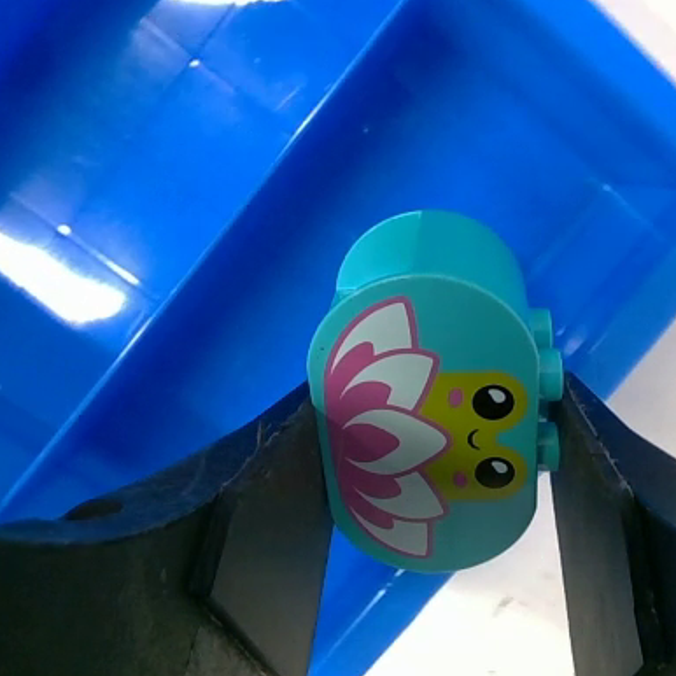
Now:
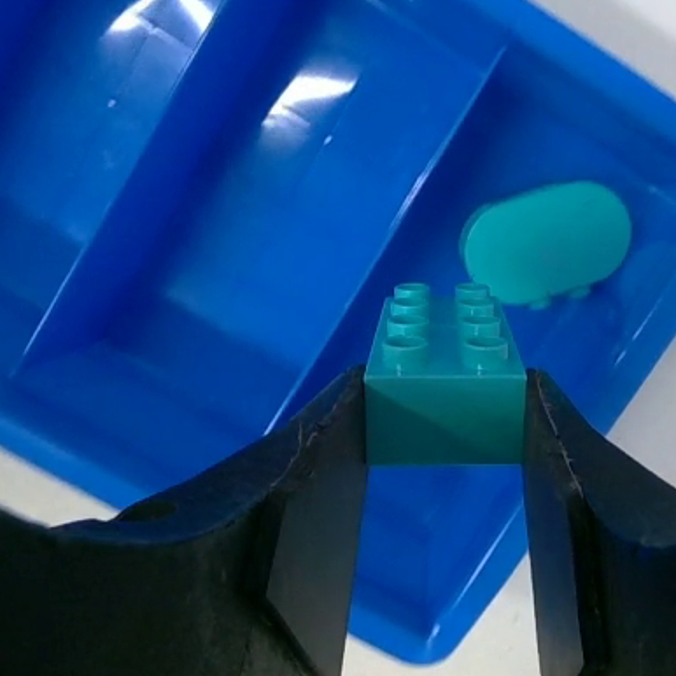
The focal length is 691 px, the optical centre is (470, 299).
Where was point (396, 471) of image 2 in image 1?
hidden
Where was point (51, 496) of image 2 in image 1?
out of view
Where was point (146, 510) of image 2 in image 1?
on the gripper
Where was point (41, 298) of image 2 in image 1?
out of view
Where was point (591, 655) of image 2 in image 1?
on the gripper
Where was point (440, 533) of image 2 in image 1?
hidden
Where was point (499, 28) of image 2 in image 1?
out of view
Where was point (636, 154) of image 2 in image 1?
[596, 141]
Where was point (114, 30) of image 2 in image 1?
out of view
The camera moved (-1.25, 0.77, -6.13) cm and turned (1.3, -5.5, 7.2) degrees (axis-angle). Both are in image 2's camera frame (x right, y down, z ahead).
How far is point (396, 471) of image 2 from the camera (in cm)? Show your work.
Match in image 1: hidden, so can't triangulate
Depth ~ 30.1 cm
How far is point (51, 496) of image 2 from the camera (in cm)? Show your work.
Match in image 1: out of view, so can't triangulate
Depth ~ 30.1 cm
